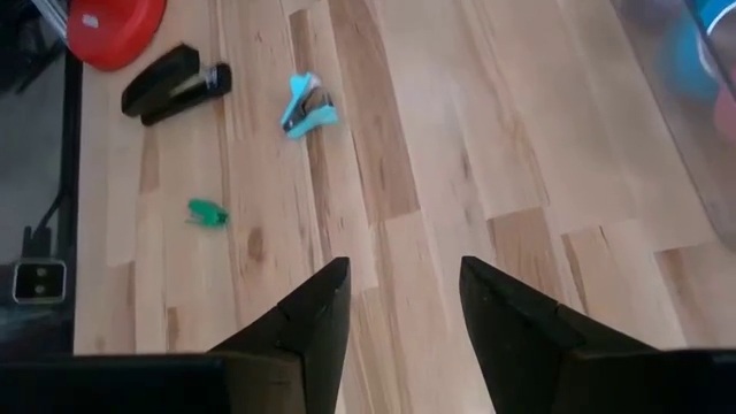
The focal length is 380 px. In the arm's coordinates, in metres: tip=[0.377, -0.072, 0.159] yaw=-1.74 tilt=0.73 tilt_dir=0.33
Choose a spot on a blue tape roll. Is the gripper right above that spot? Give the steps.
Blue tape roll: at (688, 78)
Spot straight below the gripper: (484, 295)
Offset right in the image ≈ 0.125 m
Offset up in the image ≈ 0.117 m
Image right, in the arm's axes = (cos(yaw), sin(yaw)) = (cos(-1.74), sin(-1.74)) = (-0.168, -0.986)
Image up, in the arm's axes = (-sin(yaw), cos(yaw)) = (0.986, -0.168)
Move = offset right * image right + offset up * image up = 0.125 * (-0.168, -0.986) + 0.117 * (0.986, -0.168) = (0.094, -0.143) m
New position = tip + move = (0.377, -0.072) + (0.094, -0.143) = (0.471, -0.215) m
Length of the move = sqrt(0.094^2 + (-0.143)^2) = 0.171 m
Lined up (within 0.02 m)? 0.171 >= 0.02, so no
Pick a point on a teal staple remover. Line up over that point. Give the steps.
Teal staple remover: at (311, 113)
Spot straight below the gripper: (484, 295)
Offset right in the image ≈ -0.128 m
Offset up in the image ≈ 0.150 m
Image right, in the arm's axes = (cos(yaw), sin(yaw)) = (cos(-1.74), sin(-1.74)) = (-0.168, -0.986)
Image up, in the arm's axes = (-sin(yaw), cos(yaw)) = (0.986, -0.168)
Move = offset right * image right + offset up * image up = -0.128 * (-0.168, -0.986) + 0.150 * (0.986, -0.168) = (0.169, 0.101) m
New position = tip + move = (0.377, -0.072) + (0.169, 0.101) = (0.546, 0.029) m
Length of the move = sqrt(0.169^2 + 0.101^2) = 0.197 m
Lined up before the move (within 0.02 m)? 0.197 >= 0.02, so no
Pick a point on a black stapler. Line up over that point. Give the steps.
Black stapler: at (173, 86)
Spot straight below the gripper: (484, 295)
Offset right in the image ≈ -0.279 m
Offset up in the image ≈ 0.202 m
Image right, in the arm's axes = (cos(yaw), sin(yaw)) = (cos(-1.74), sin(-1.74)) = (-0.168, -0.986)
Image up, in the arm's axes = (-sin(yaw), cos(yaw)) = (0.986, -0.168)
Move = offset right * image right + offset up * image up = -0.279 * (-0.168, -0.986) + 0.202 * (0.986, -0.168) = (0.246, 0.241) m
New position = tip + move = (0.377, -0.072) + (0.246, 0.241) = (0.623, 0.169) m
Length of the move = sqrt(0.246^2 + 0.241^2) = 0.344 m
Lined up before the move (within 0.02 m)? 0.344 >= 0.02, so no
